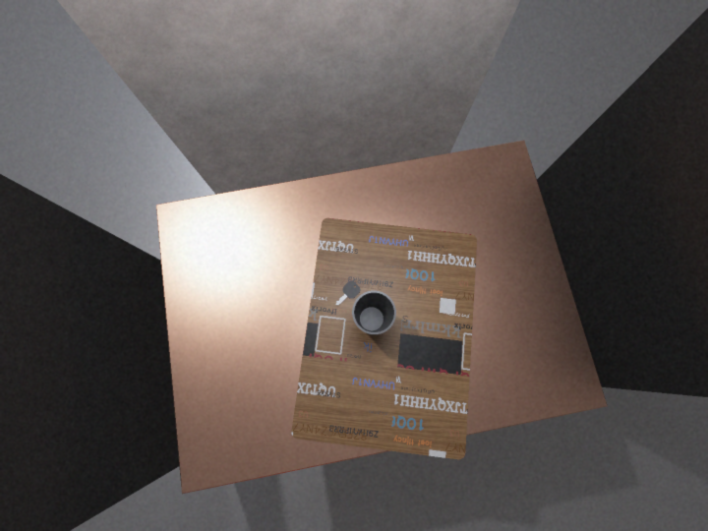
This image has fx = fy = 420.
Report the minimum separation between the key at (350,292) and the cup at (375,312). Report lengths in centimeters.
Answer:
2.5 cm
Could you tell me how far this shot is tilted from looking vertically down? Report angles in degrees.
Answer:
13 deg
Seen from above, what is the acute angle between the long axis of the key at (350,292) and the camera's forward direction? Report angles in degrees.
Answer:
45 deg
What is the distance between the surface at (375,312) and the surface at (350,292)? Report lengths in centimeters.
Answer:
5.6 cm
